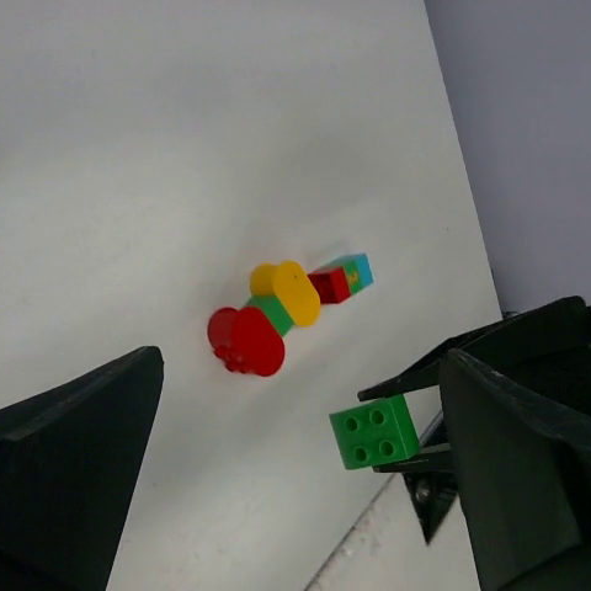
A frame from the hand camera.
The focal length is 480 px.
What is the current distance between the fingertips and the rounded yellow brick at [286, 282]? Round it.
25 centimeters.

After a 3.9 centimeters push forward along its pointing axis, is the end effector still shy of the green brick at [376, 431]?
No.

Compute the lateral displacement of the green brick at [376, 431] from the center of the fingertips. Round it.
4 centimeters right.

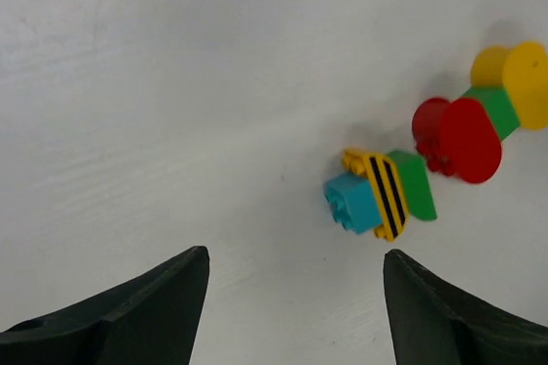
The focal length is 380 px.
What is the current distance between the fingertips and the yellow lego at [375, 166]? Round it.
11 centimeters.

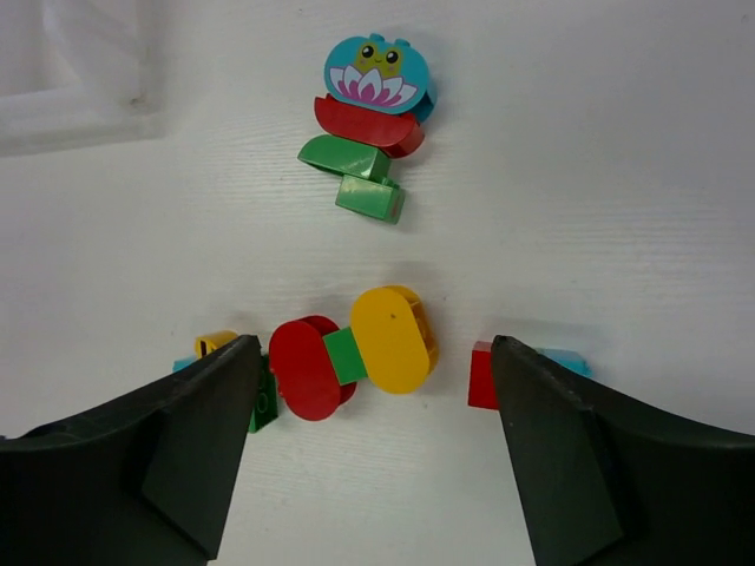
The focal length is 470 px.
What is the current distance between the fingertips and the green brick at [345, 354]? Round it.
13 centimeters.

